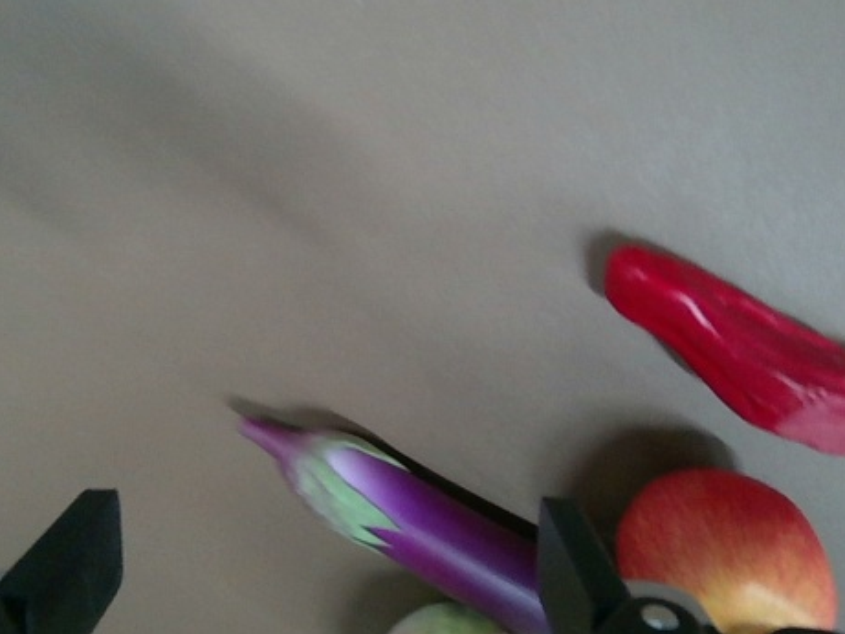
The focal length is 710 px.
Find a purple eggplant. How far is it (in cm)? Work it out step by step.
Pixel: (352, 484)
Edges: (385, 554), (427, 483)
Span in pixels = √((427 − 385)² + (554 − 483)²) = 82 px
Physical span ≈ 3.3 cm
Distance from the camera = focal length × physical span / span in pixels = 710 × 3.3 / 82 = 28.6 cm
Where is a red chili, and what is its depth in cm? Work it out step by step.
Pixel: (792, 380)
Edges: (731, 406), (779, 313)
Span in pixels = √((779 − 731)² + (406 − 313)²) = 105 px
Physical span ≈ 4.1 cm
Distance from the camera = focal length × physical span / span in pixels = 710 × 4.1 / 105 = 27.7 cm
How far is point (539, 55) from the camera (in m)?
0.260
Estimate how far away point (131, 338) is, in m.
0.304
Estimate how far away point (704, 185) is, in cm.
27.4
